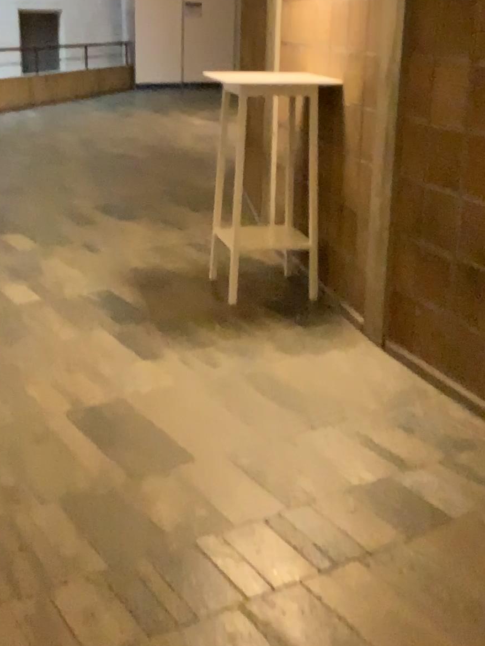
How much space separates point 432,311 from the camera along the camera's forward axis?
12.2 ft

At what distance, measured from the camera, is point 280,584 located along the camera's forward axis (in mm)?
2454

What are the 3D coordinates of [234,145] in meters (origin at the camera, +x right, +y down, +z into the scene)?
(-0.04, -0.93, 4.59)

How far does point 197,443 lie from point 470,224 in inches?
52.5

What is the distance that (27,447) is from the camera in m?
3.13

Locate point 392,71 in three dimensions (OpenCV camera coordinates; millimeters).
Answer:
(643, -1083, 3772)

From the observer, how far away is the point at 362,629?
2.29 metres

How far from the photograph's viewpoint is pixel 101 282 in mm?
4930

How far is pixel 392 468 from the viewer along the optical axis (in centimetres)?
308

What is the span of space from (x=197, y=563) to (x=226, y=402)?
108 centimetres

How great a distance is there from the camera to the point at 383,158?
392 cm

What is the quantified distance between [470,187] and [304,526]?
1.47 meters

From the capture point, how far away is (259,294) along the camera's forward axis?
15.7ft

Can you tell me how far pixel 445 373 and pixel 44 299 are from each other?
2.14m

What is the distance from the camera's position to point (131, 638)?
2.23m

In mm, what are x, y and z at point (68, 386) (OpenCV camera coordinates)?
(-712, 257, 3649)
